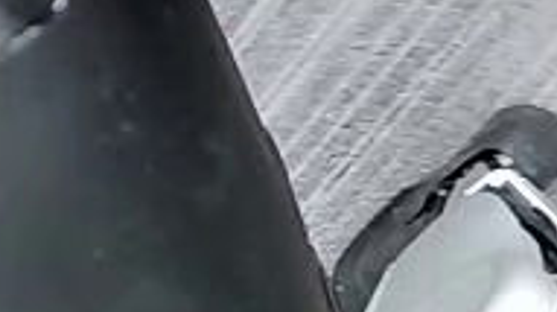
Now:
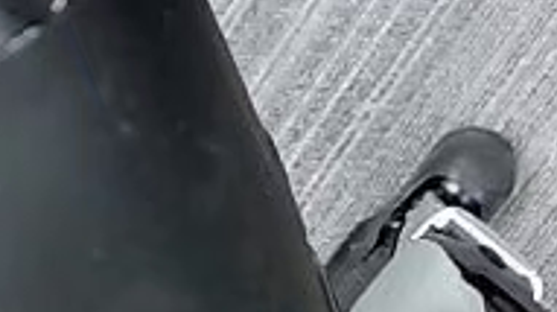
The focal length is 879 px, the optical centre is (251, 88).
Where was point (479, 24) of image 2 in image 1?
[547, 3]
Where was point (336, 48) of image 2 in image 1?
[401, 13]
